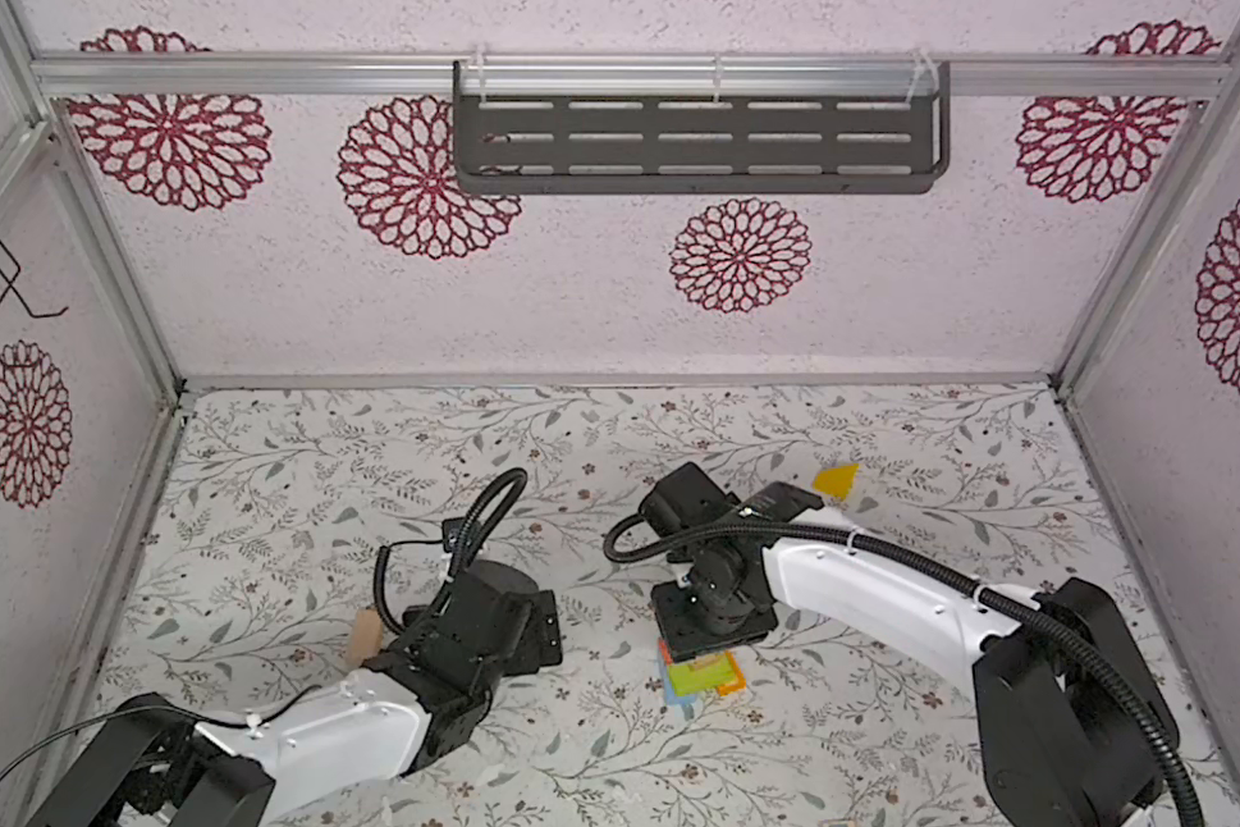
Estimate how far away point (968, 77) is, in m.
0.935
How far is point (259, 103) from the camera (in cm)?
98.8
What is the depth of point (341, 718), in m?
0.580
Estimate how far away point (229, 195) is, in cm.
106.9
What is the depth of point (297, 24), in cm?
92.7
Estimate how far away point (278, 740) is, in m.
0.522
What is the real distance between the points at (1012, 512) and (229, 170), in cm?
97.4
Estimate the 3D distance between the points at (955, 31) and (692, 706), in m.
0.718
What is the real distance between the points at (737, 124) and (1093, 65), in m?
0.364
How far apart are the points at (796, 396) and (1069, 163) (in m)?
0.399
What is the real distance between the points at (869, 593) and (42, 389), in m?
0.869
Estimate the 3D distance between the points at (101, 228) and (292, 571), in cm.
44.2
